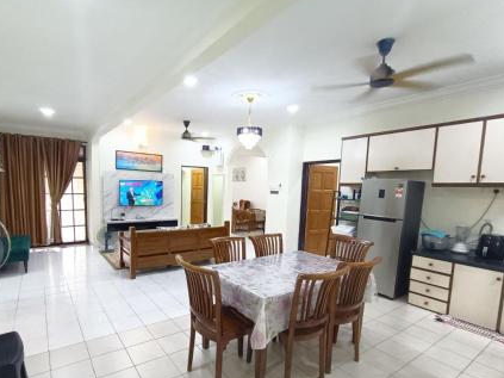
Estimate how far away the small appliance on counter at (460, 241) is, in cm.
326.4
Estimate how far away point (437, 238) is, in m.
3.344
